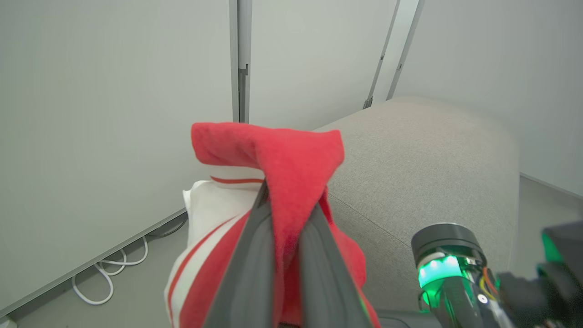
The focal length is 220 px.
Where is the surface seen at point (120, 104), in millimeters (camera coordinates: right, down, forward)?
(-365, -113, 468)

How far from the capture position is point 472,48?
105.8cm

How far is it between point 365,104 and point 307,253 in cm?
165.1

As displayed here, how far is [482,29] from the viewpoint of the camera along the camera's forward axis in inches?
39.72

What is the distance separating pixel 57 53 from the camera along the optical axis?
0.360 m

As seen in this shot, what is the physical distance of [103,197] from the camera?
1.698ft

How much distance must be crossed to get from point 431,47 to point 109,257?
1.679 m

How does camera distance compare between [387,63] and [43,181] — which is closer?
[43,181]

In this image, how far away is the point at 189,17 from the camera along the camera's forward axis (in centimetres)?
50.3

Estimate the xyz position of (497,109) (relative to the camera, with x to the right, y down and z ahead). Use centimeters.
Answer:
(103.5, -23.9, 106.9)

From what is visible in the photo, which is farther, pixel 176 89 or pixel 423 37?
pixel 423 37

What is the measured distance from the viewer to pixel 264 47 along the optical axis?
701mm

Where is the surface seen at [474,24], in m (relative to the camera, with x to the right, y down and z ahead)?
(0.891, -0.637, 1.024)

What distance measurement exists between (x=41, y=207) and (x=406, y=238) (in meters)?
0.713

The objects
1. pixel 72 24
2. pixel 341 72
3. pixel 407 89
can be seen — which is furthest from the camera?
pixel 407 89

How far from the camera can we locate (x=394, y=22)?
129.4cm

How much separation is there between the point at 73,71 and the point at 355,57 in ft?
3.788

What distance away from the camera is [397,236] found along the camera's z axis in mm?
387

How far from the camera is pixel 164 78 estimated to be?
0.517 metres

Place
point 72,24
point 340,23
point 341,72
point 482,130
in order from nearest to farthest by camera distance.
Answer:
point 72,24 → point 482,130 → point 340,23 → point 341,72

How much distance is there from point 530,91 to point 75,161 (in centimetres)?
166.6

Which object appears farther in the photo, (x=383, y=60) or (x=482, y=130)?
(x=383, y=60)

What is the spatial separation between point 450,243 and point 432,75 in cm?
140.2
